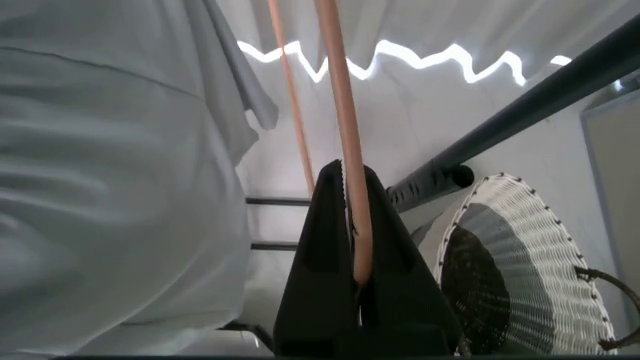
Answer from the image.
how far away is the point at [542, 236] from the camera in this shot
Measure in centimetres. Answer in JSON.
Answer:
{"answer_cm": 76.0}
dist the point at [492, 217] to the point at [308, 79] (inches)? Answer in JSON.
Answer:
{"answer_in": 30.6}
